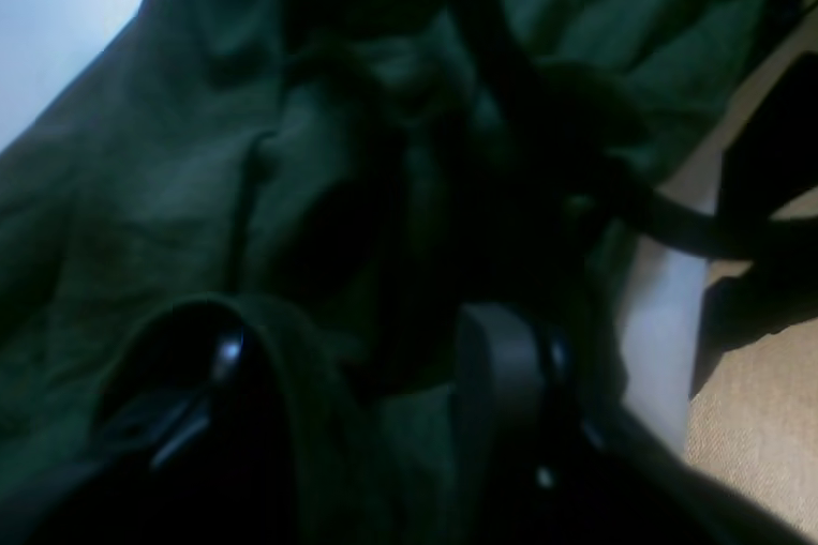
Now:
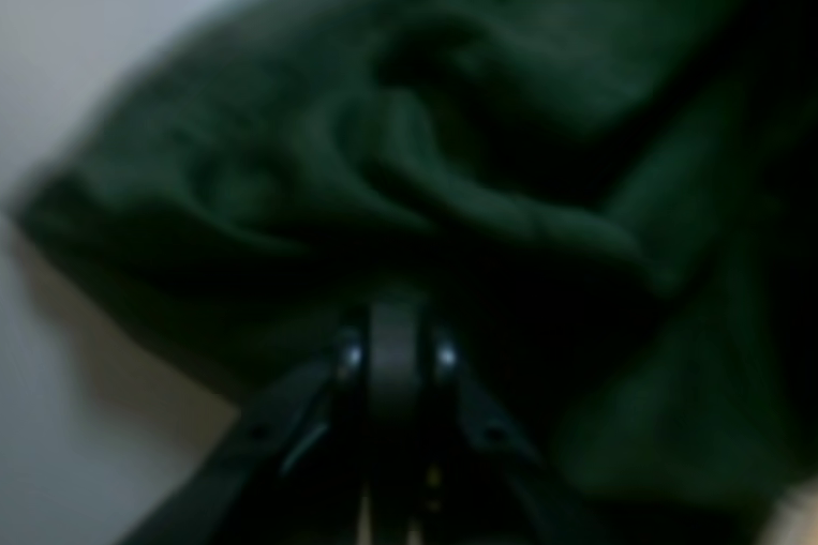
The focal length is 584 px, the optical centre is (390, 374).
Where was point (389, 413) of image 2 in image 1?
moved
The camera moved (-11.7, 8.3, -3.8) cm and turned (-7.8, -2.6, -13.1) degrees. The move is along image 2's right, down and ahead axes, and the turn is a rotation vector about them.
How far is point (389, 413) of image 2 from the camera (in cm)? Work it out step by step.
Same point in image 1: it moved, so can't triangulate
Estimated depth ≈ 9.7 cm
